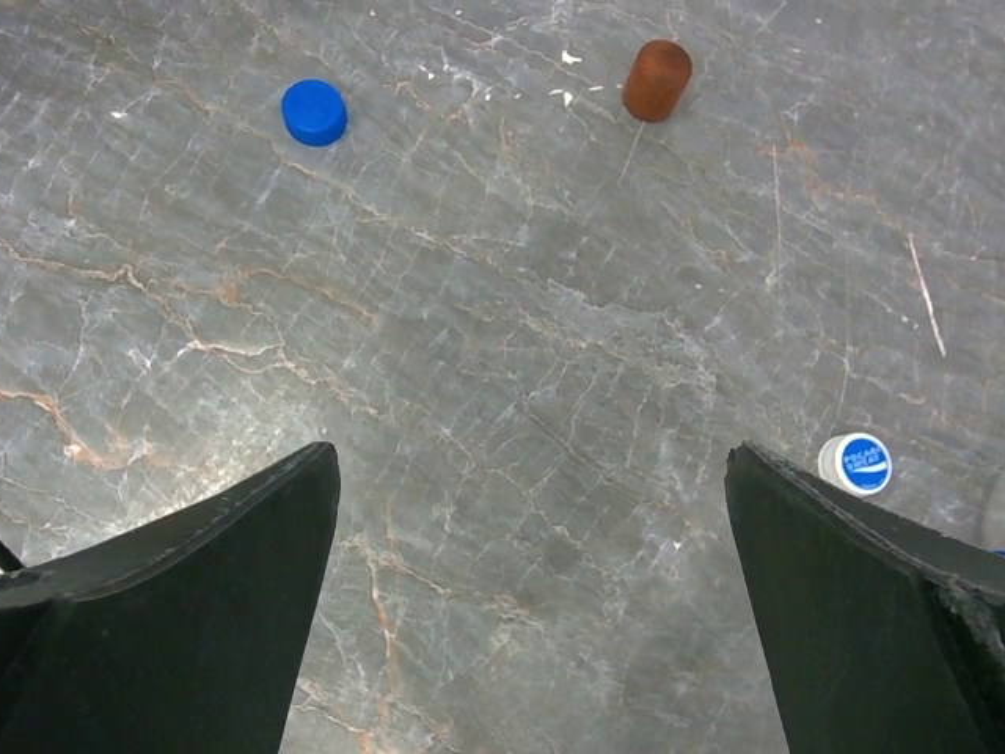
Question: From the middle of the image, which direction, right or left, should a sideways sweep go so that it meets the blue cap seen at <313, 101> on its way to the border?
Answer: left

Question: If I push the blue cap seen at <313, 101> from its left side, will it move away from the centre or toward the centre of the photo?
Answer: toward the centre

